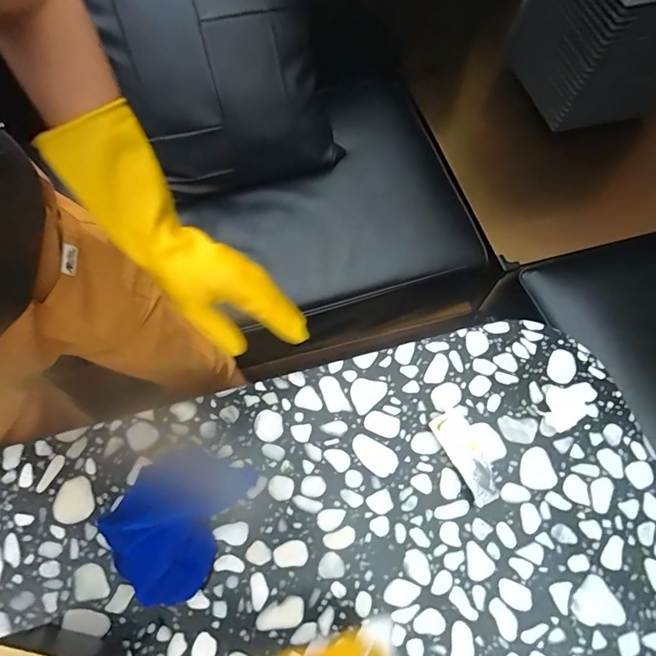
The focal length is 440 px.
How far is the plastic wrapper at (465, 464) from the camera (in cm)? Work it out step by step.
Edges: (441, 413), (493, 501)
Physical size ≈ 12.0 cm
Apparent size = √((493 - 441)² + (501 - 413)²) = 102 px
Distance = focal length · physical size / apparent size = 440 · 12.0 / 102 = 51.8 cm
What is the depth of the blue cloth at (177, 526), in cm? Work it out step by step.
Edges: (210, 454), (137, 601)
Physical size ≈ 18.3 cm
Apparent size = √((210 - 137)² + (601 - 454)²) = 164 px
Distance = focal length · physical size / apparent size = 440 · 18.3 / 164 = 49.1 cm
